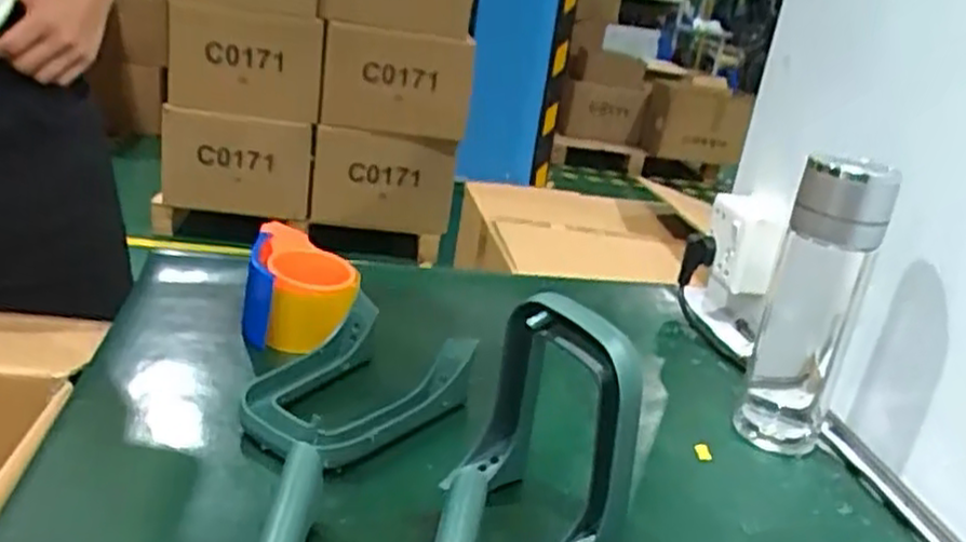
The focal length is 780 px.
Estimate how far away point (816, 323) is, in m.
0.61
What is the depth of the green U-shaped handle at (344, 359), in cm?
61.1
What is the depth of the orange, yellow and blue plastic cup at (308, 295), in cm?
72.2
